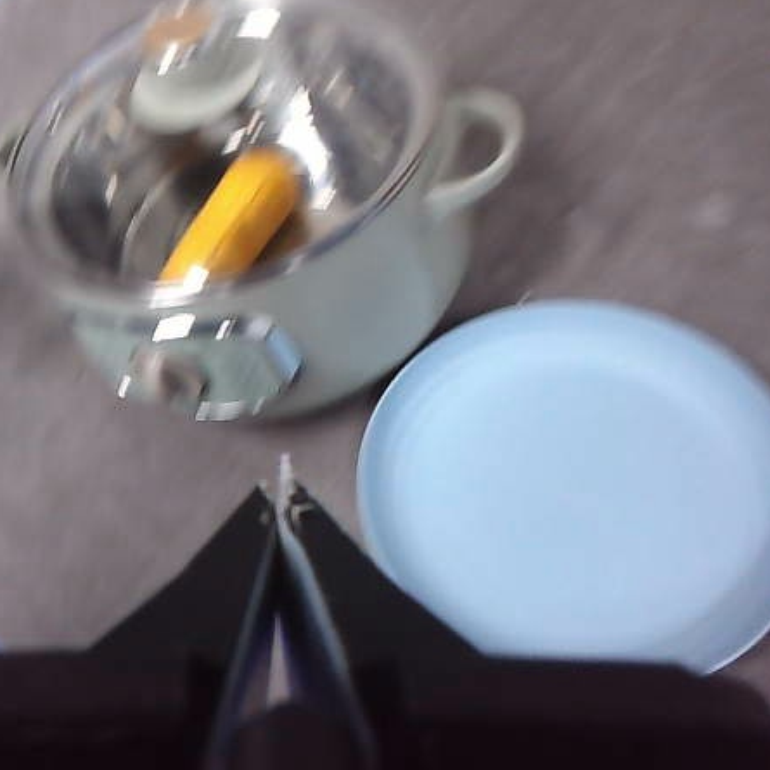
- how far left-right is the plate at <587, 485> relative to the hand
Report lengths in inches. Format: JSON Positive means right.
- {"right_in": 6}
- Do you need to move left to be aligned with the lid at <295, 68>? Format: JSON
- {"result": false}
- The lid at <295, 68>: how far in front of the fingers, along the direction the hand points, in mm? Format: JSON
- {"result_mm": 391}
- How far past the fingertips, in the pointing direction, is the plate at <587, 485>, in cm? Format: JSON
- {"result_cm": 22}
